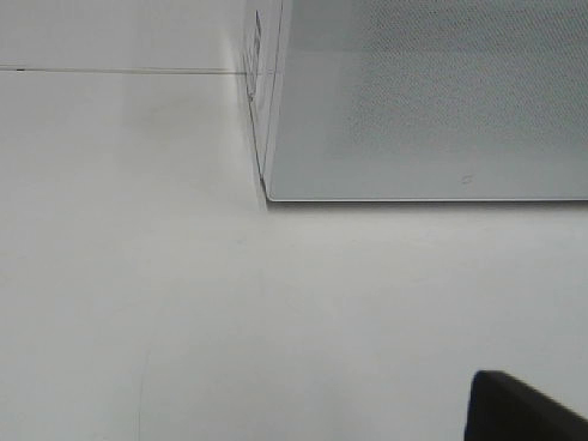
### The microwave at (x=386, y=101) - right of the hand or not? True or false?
true

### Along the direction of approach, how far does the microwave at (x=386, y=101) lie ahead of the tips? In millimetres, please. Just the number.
366

